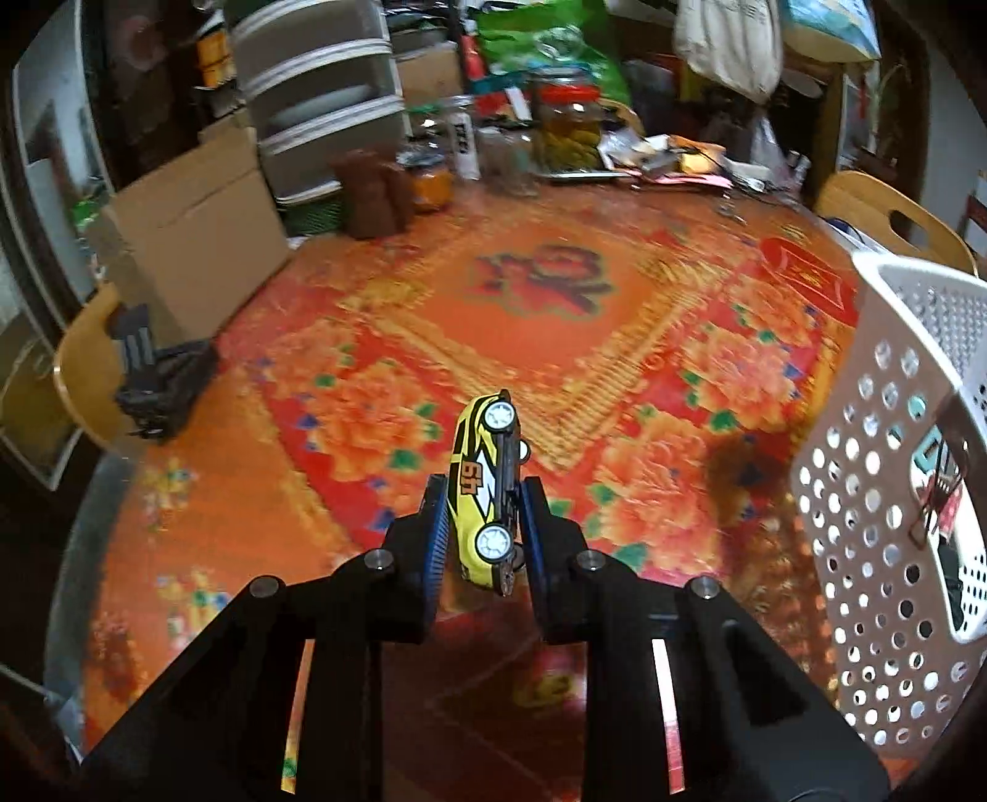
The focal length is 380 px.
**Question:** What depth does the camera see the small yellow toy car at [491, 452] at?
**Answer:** roughly 11.4 centimeters

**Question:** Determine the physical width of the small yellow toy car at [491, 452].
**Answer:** roughly 2.0 centimeters

